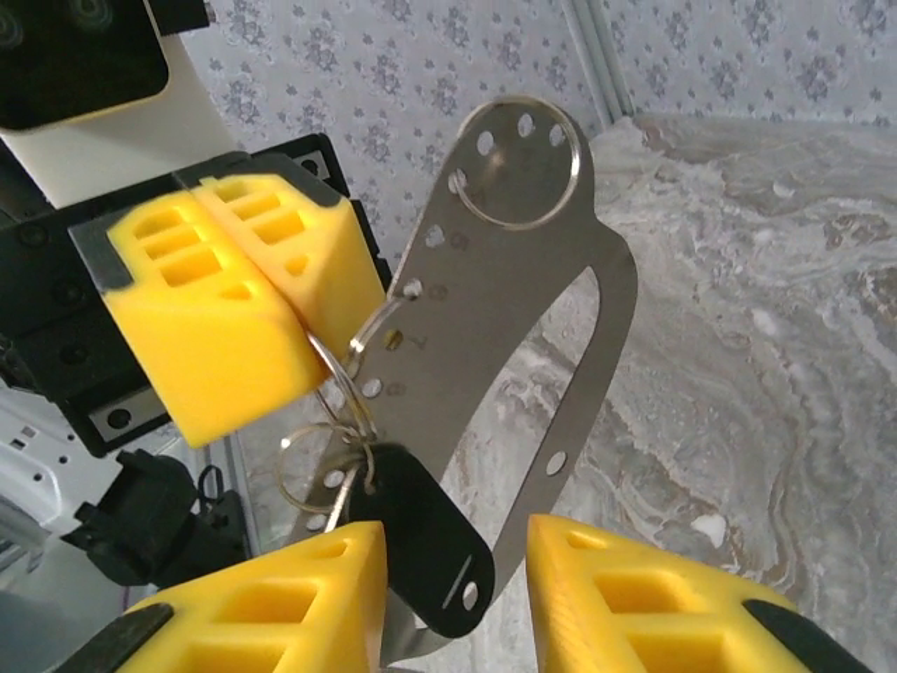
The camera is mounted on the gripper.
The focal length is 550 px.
Which of the tag located at (440, 564) or the marble located at (739, 454) could be slid right, as the camera sees it, without getting any closer to the other? Return JSON.

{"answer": "the marble"}

In the picture, if the marble located at (739, 454) slid a little to the right, would the sideways gap between the marble located at (739, 454) and the tag located at (440, 564) widen? Return JSON.

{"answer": "yes"}

